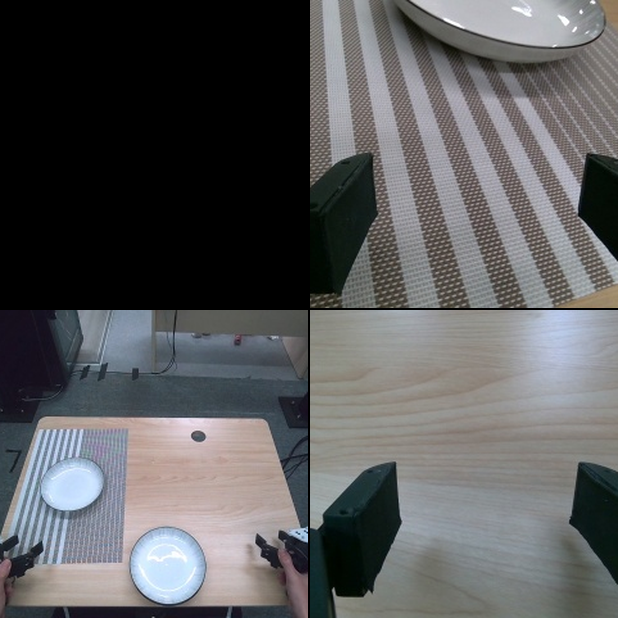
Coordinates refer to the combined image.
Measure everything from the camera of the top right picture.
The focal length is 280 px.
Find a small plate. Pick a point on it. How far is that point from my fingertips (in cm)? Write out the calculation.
Where the fingertips would meet: pixel (477, 172), depth ≈ 11.4 cm
Small plate: pixel (503, 25), depth ≈ 23.7 cm
Forward = object depth - fingertip depth = 23.7 - 11.4 = 12.3 cm
Right of the fingertips ≈ 3.2 cm
Down from the fingertips ≈ -11.8 cm
Total distance = √(forward² + right² + down²) = √(12.3² + 3.2² + (-11.8)²) = 17.3 cm
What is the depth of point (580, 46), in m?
0.183
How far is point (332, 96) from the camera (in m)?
0.151
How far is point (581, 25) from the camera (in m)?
0.229
